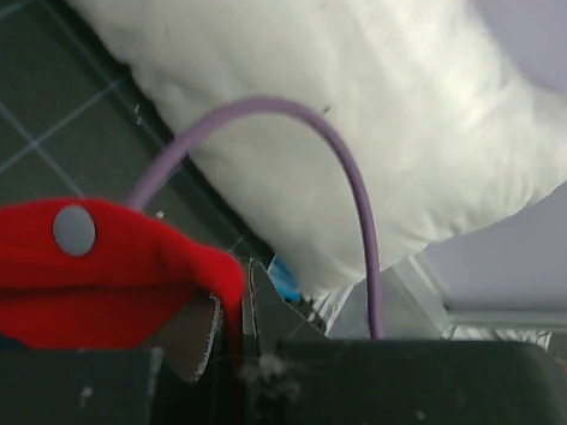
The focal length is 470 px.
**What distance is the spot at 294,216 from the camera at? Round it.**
~47 centimetres

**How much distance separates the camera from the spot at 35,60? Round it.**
~42 centimetres

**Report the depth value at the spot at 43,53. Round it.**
~43 centimetres

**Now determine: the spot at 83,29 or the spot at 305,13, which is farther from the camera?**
The spot at 83,29

